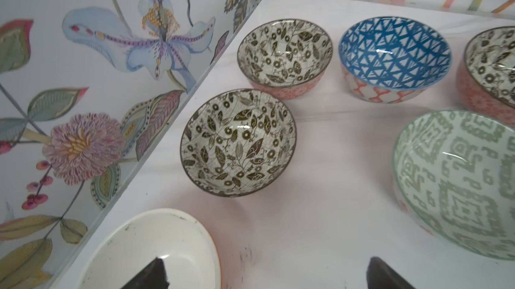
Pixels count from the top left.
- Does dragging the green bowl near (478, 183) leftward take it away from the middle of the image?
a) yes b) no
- b
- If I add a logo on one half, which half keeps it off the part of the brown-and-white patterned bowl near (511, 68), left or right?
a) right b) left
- b
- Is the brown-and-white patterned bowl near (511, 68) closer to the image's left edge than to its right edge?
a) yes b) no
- b
